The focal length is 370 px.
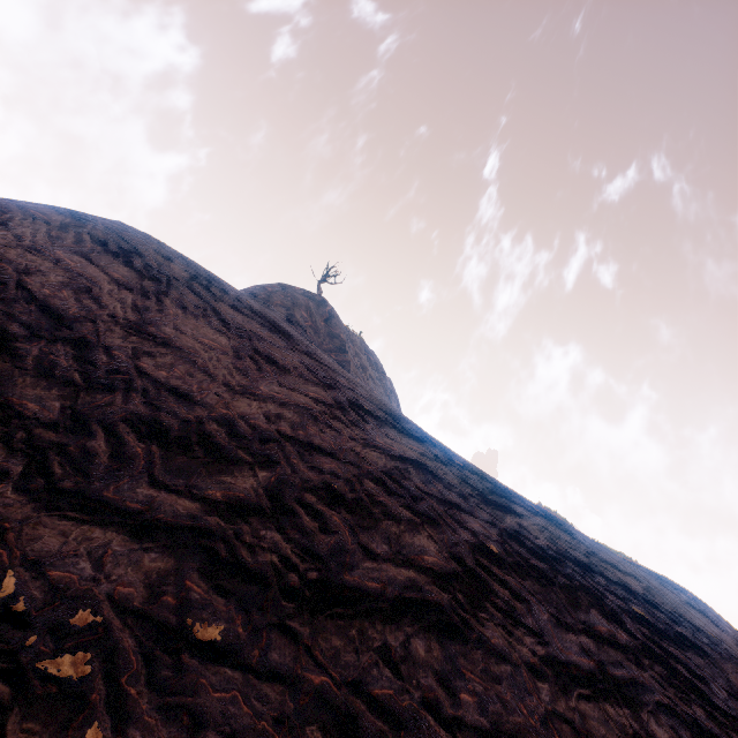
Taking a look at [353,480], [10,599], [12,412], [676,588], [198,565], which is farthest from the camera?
[676,588]

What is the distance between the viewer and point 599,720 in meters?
4.06

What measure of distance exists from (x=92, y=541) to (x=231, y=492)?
178 cm

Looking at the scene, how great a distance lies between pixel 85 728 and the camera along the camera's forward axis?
2.28 metres

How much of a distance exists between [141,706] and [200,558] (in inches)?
61.8

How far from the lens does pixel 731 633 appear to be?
10.1 meters

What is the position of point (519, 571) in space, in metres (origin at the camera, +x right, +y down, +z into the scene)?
(2.54, 3.41, 6.22)

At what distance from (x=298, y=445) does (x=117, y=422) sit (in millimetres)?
2961

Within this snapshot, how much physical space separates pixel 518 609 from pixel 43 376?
7952 millimetres

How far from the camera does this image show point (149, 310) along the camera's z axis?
364 inches

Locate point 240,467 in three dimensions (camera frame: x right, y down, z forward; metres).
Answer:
(-2.06, 1.58, 5.90)

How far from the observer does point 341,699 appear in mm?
3191

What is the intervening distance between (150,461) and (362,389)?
784cm

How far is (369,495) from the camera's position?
21.4ft

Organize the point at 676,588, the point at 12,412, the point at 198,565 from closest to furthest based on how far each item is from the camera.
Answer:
the point at 198,565 → the point at 12,412 → the point at 676,588

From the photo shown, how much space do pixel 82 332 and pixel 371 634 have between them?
7409mm

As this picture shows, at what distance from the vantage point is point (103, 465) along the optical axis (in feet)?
15.7

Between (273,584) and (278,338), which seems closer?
(273,584)

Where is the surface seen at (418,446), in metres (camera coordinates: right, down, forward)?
(1.30, 2.07, 9.80)

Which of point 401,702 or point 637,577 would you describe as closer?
point 401,702

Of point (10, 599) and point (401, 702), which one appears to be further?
point (401, 702)

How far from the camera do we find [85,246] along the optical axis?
9992 millimetres

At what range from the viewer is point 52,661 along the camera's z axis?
2564 millimetres
